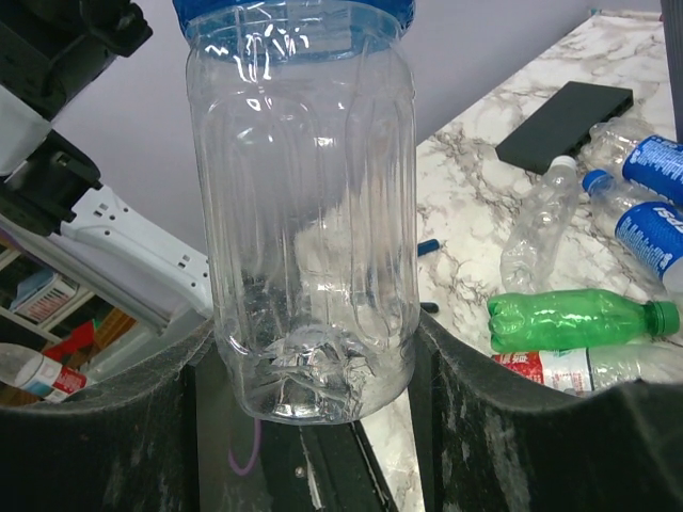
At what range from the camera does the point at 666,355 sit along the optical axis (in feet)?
1.098

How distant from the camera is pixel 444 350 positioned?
0.322ft

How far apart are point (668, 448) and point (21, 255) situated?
2.836 m

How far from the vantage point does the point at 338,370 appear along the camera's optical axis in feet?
0.341

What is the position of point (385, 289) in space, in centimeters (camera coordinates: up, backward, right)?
(-0.8, -10.7, 1.0)

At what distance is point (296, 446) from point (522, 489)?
1.655 feet

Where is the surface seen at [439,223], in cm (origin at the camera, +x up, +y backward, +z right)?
(5.3, -62.3, 14.0)

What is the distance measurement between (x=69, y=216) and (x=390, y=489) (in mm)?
435

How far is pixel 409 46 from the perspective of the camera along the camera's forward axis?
724mm

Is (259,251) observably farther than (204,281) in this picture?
No

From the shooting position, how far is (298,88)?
9.2 centimetres

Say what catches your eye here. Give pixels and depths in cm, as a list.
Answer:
- green bottle (575, 319): 38.0 cm

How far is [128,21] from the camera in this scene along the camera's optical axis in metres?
0.229

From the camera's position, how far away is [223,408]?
0.358ft

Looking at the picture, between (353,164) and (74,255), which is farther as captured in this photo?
(74,255)

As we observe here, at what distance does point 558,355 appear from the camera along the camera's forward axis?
0.359 m

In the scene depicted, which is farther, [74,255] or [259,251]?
[74,255]

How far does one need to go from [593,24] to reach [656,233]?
55.1cm
